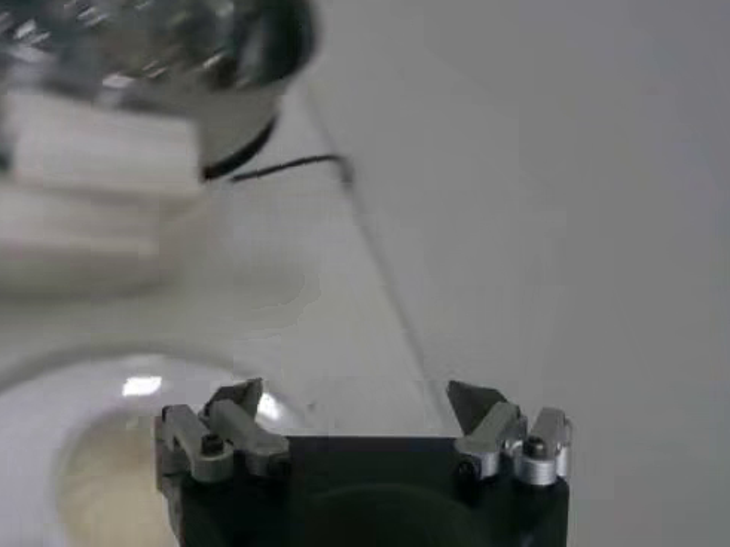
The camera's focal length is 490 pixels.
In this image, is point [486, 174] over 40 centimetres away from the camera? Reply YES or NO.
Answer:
YES
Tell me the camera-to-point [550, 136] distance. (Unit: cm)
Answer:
44.7
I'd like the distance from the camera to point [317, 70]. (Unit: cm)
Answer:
61.2
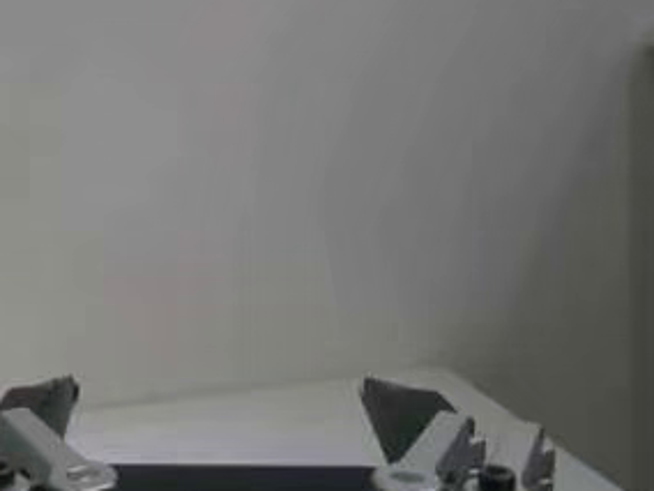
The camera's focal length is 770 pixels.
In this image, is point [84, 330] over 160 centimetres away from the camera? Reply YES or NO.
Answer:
NO
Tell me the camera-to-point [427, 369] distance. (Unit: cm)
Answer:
70.6
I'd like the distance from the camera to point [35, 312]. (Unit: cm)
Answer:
64.2
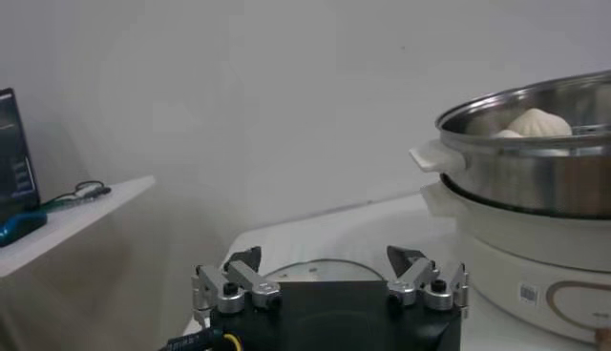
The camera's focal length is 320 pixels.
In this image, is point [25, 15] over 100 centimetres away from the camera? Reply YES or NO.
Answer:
NO
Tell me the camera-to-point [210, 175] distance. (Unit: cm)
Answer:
76.4
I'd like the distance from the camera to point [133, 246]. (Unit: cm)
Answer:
84.1
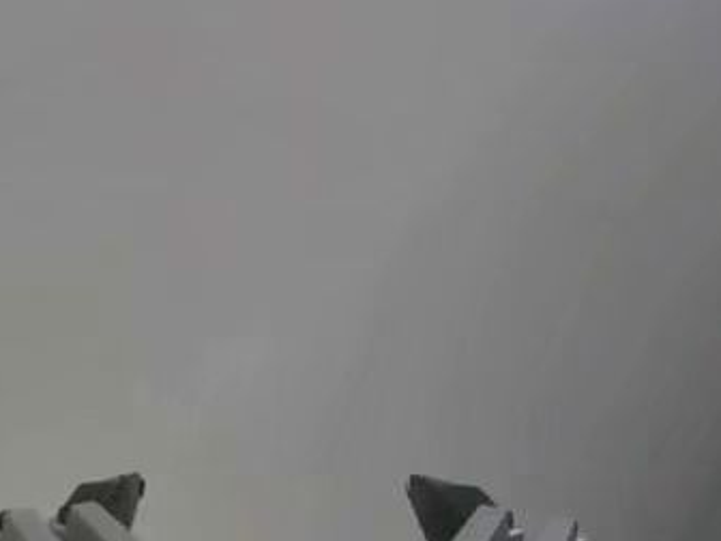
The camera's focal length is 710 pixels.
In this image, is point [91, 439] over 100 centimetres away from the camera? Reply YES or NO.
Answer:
NO
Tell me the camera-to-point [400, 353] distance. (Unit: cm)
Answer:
58.1
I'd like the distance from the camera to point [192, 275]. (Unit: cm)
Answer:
57.8
